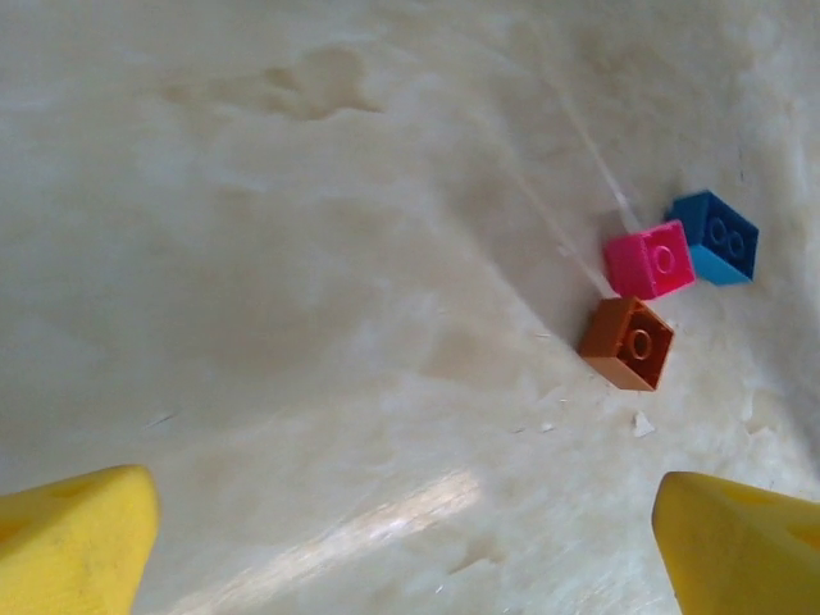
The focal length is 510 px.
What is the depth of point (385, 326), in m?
0.190
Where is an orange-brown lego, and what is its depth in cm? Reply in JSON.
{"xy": [624, 342], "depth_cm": 22.1}
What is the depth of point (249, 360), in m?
0.167
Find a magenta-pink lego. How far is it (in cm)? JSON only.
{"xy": [650, 262], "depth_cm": 23.3}
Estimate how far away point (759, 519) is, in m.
0.071
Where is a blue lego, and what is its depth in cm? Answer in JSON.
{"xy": [721, 237], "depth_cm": 25.8}
